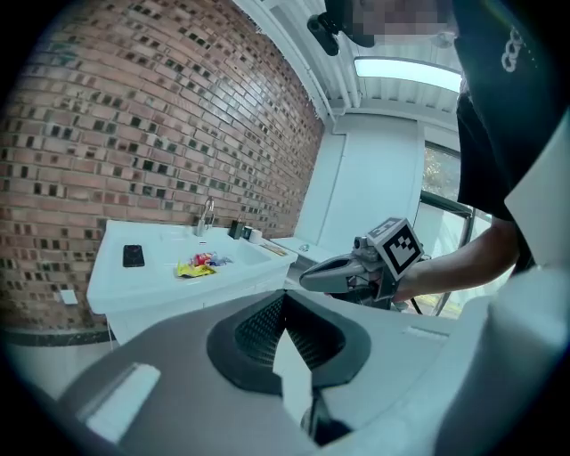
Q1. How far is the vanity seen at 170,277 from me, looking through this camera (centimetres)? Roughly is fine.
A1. approx. 48 centimetres

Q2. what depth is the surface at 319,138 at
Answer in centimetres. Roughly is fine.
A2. approx. 171 centimetres

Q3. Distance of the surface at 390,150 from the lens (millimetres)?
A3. approx. 1291 millimetres

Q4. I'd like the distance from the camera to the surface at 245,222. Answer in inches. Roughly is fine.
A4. approx. 44 inches

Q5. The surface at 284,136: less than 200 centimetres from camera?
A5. yes

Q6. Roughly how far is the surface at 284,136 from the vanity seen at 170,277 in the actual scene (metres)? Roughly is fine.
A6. approx. 1.39 metres

